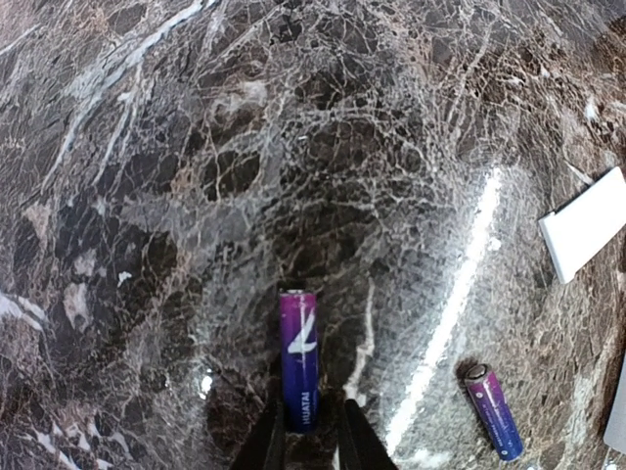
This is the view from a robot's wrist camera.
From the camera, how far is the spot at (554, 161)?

about 10.4 cm

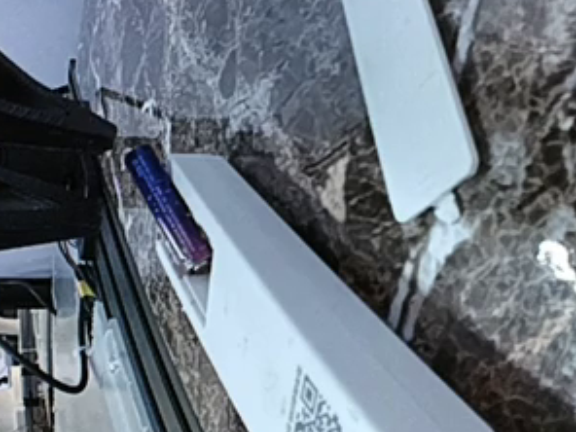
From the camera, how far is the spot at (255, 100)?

about 19.6 cm

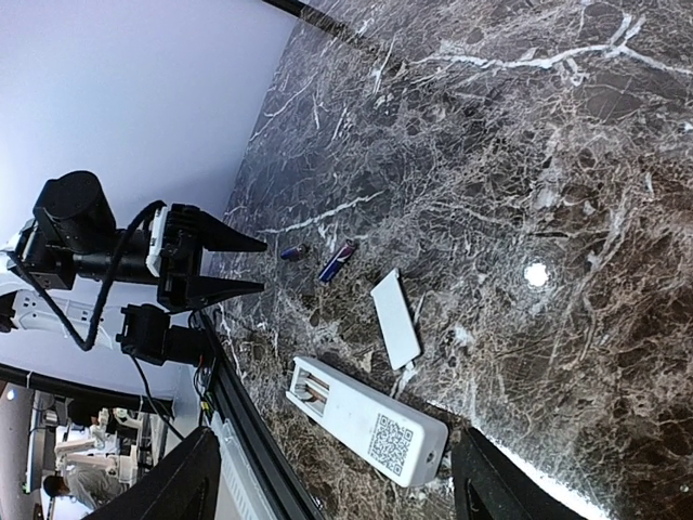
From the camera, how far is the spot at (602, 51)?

about 13.4 cm

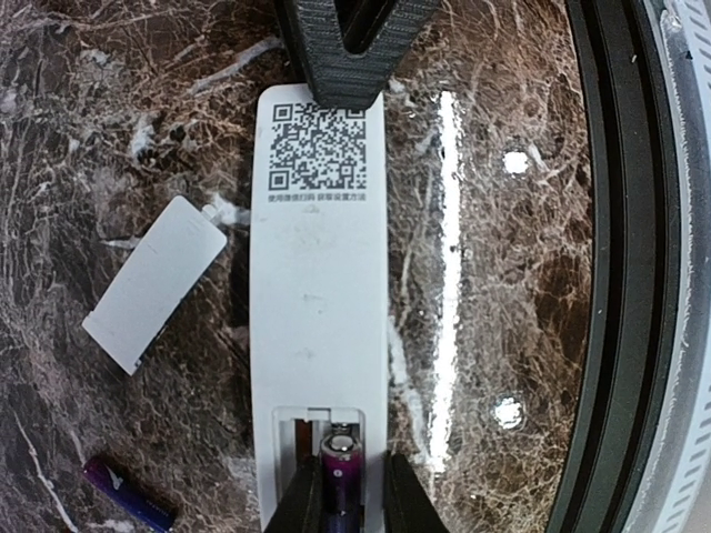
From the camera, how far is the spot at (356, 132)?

about 9.4 cm

